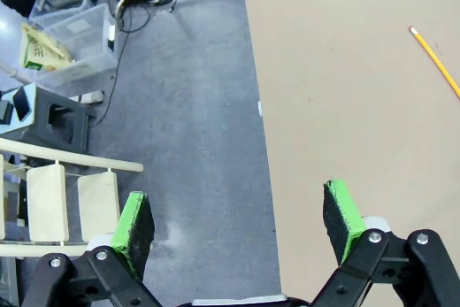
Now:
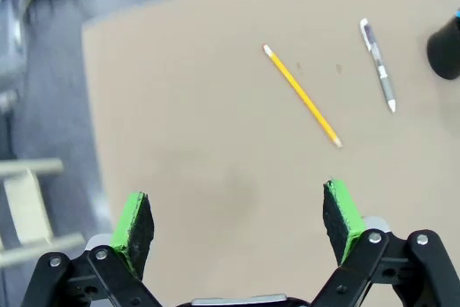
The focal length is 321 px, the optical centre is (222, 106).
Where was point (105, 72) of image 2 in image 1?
[271, 36]
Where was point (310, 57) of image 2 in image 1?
[444, 42]
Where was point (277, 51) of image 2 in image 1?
[420, 32]
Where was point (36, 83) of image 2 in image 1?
[125, 86]
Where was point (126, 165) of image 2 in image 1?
[290, 116]
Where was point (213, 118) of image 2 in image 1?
[373, 81]
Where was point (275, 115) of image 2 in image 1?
[422, 83]
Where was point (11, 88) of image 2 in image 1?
[97, 89]
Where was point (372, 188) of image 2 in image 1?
out of view
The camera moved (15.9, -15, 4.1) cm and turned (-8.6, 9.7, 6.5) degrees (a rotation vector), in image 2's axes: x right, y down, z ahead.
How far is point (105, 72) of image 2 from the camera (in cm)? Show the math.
Same point in image 1: (271, 36)
Lens distortion: too large to triangulate
Depth by eye ≈ 47.9 cm
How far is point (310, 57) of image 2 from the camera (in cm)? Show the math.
Same point in image 1: (444, 42)
Lens distortion: too large to triangulate
Depth by eye ≈ 44.4 cm
